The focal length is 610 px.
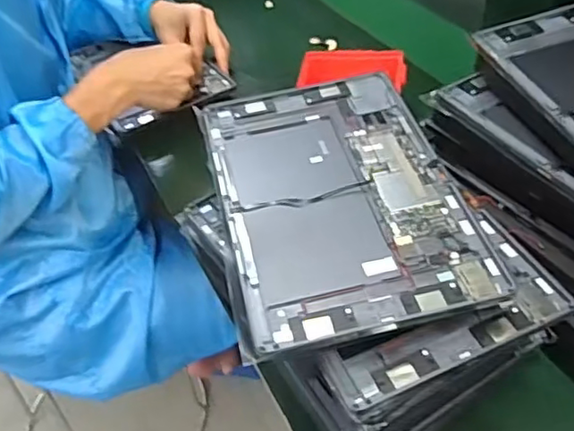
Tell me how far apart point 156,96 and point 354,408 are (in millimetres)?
473

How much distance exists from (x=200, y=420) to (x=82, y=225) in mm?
676

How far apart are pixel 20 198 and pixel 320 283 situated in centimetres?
38.3

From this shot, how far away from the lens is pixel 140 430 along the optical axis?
1.239 metres

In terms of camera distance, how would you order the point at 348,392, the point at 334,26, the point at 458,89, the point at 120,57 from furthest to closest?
the point at 334,26, the point at 120,57, the point at 458,89, the point at 348,392

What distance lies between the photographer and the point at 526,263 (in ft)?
1.408

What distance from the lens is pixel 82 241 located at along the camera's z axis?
73.6cm

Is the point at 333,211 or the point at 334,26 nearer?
the point at 333,211

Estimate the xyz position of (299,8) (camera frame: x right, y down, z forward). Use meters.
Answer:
(0.021, -0.337, 0.989)

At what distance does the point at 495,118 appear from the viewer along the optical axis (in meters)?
0.513

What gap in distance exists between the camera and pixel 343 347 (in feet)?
1.284

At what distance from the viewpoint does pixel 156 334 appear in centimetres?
82.8

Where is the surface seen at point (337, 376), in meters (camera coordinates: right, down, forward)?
(0.032, 0.100, 0.380)

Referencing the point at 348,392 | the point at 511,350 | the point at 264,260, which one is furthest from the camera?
the point at 511,350

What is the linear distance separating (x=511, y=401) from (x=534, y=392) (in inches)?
0.79

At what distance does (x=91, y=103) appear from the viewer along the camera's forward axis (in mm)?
673

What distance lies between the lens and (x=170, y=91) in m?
0.715

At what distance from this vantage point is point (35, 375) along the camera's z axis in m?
0.832

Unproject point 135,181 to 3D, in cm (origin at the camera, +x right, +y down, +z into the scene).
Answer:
(-21.6, -4.8, 86.6)

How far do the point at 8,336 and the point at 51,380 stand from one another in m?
0.102

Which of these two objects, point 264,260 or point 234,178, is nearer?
point 264,260

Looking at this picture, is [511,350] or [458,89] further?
[458,89]

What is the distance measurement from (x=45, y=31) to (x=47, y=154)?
208 millimetres
